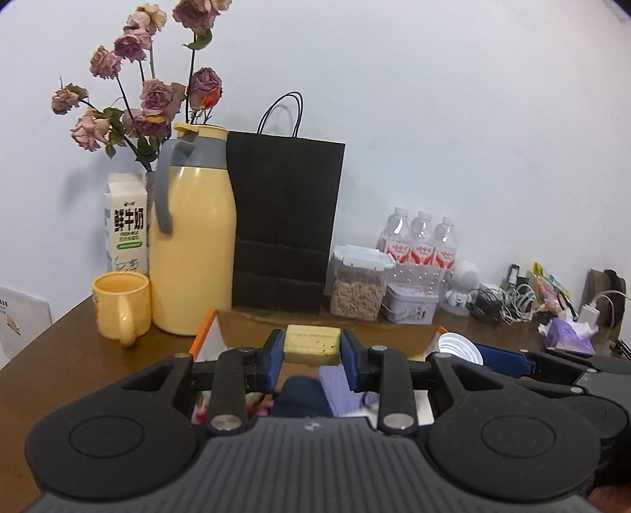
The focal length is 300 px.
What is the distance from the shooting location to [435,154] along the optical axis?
62.1 centimetres

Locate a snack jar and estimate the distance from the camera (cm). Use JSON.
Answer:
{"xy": [357, 288], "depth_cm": 54.9}

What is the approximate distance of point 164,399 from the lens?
6.5cm

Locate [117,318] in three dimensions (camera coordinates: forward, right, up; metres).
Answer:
(0.338, -0.272, -0.076)

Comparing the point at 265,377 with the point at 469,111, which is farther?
the point at 469,111

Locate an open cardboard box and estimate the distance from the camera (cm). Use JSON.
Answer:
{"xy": [252, 330], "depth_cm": 37.6}

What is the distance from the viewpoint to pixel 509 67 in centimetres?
55.2

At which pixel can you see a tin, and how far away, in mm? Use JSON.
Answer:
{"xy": [410, 308], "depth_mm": 569}

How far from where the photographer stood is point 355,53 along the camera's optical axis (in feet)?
1.768

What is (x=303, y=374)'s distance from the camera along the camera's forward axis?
37.2 centimetres

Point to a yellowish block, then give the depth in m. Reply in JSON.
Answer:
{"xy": [312, 344], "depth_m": 0.140}

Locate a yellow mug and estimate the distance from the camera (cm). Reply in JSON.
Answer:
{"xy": [120, 304], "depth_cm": 32.7}

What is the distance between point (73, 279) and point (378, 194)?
0.842 metres

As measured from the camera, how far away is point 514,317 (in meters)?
0.651

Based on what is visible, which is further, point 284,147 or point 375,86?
point 375,86

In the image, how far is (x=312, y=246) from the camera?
1.776ft

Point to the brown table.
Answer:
(59,347)

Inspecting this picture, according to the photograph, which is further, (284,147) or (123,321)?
(284,147)

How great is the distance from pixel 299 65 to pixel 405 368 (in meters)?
0.655

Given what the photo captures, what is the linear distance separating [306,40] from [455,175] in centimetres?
47.7

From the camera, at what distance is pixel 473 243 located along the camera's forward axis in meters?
0.690

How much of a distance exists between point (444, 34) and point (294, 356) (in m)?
0.818

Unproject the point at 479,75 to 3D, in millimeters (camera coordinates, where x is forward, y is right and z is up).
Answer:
(562, 437, 495)
